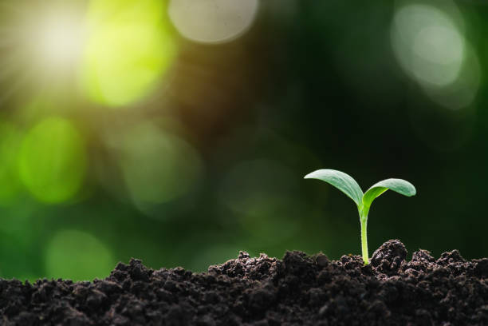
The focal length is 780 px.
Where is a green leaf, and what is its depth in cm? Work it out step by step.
Position in the image: (339, 183)
Opposite edges: (313, 171), (362, 194)
Size in the image = √((362 − 313)² + (194 − 171)²) = 54 px
Physical size ≈ 2.6 cm
Depth = focal length × physical size ÷ size in the image = 780 × 2.6 ÷ 54 = 37.6 cm
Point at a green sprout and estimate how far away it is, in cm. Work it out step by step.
Position in the image: (361, 196)
Opposite edges: (308, 173), (413, 195)
Size in the image = √((413 − 308)² + (195 − 173)²) = 107 px
Physical size ≈ 5.2 cm
Depth = focal length × physical size ÷ size in the image = 780 × 5.2 ÷ 107 = 37.9 cm
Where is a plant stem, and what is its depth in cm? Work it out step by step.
Position in the image: (364, 232)
Opposite edges: (363, 206), (365, 264)
Size in the image = √((365 − 363)² + (264 − 206)²) = 58 px
Physical size ≈ 2.9 cm
Depth = focal length × physical size ÷ size in the image = 780 × 2.9 ÷ 58 = 39.0 cm
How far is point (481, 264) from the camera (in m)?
0.381
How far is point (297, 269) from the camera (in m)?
0.359
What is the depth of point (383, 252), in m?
0.400
